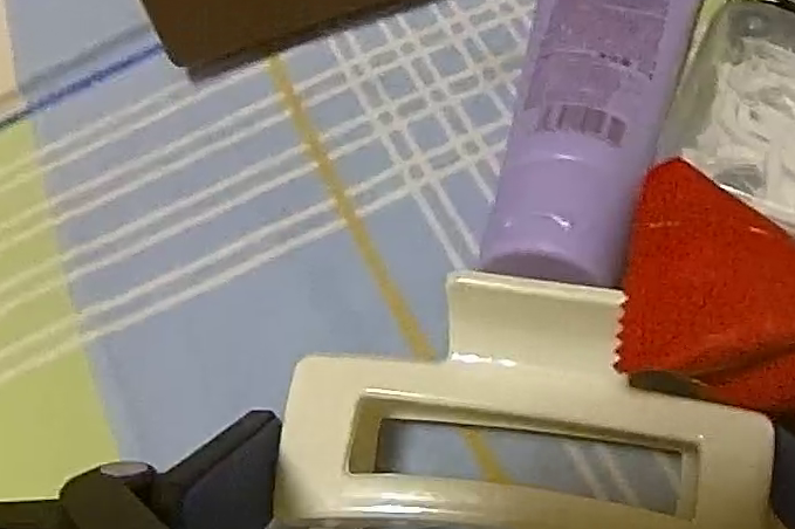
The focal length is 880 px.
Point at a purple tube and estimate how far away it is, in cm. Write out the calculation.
Location: (611, 27)
Edges: (517, 107), (657, 137)
Apparent size = √((657 - 517)² + (137 - 107)²) = 143 px
Real size ≈ 3.1 cm
Distance from the camera = focal length × real size / apparent size = 880 × 3.1 / 143 = 19.1 cm
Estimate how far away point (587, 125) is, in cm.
17.9
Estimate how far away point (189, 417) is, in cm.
17.4
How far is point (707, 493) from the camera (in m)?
0.136
